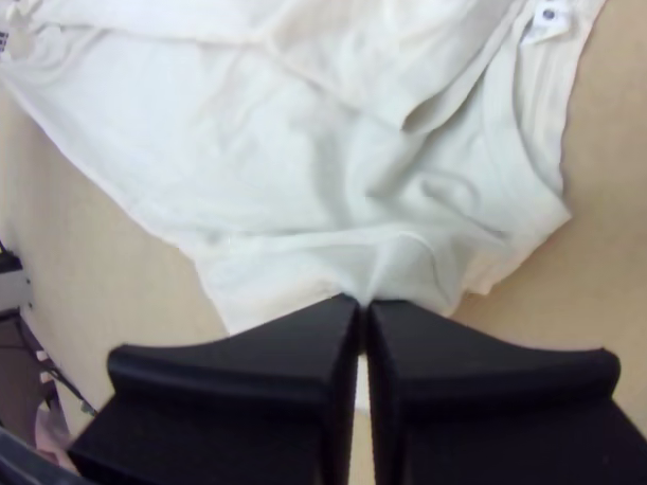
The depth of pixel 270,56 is 18.1 centimetres.
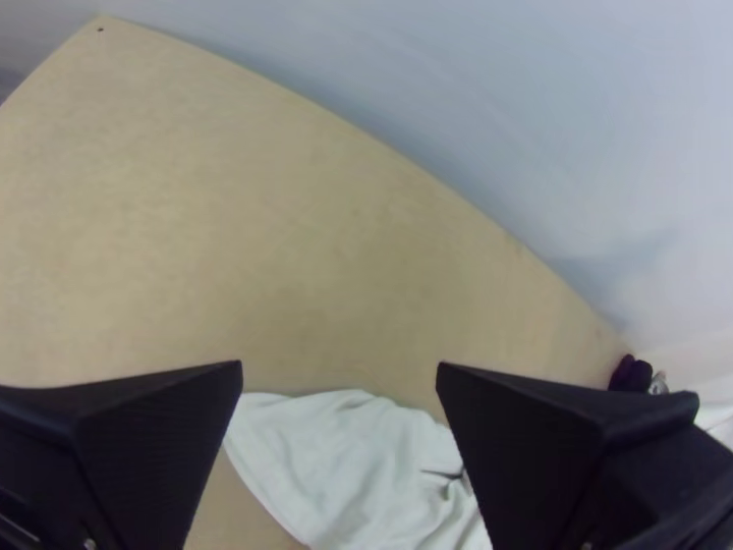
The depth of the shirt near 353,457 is 24.8 centimetres.
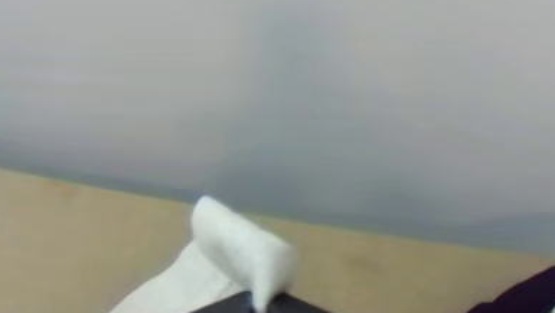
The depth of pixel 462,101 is 43.9 centimetres.
